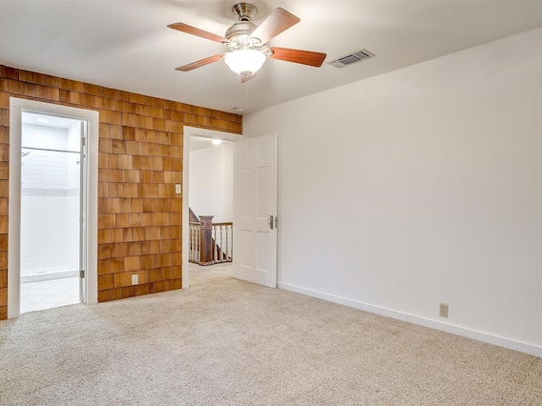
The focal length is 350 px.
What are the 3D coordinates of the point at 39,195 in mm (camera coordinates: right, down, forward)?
(-3886, -120, 5811)

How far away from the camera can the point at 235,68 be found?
252 cm

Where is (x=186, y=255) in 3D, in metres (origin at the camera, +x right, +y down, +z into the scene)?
(-1.20, 0.75, 4.92)

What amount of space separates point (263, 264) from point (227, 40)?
3.28 m

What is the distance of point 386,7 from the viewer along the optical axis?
2450 mm

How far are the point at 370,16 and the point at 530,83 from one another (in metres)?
1.43

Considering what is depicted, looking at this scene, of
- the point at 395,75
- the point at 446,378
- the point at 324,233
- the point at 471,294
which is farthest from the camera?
the point at 324,233

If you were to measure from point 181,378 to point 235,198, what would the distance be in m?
3.45

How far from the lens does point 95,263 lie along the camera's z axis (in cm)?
410

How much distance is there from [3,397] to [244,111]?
429cm

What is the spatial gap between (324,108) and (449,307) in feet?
8.60

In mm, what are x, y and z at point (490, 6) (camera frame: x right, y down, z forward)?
(1540, -1379, 2440)

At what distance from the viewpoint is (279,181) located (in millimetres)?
4923

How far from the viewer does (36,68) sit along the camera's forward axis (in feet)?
11.7

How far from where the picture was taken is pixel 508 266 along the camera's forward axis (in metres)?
2.90

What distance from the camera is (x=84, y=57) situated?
3.30 meters

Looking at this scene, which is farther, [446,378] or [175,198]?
[175,198]

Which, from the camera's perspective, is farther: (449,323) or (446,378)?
(449,323)

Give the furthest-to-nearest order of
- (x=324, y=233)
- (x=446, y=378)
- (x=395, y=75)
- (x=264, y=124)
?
(x=264, y=124) → (x=324, y=233) → (x=395, y=75) → (x=446, y=378)

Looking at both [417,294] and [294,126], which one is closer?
[417,294]

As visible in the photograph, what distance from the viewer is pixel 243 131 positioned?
5.55 meters

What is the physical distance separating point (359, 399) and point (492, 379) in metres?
1.01

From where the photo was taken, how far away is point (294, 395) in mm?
2169
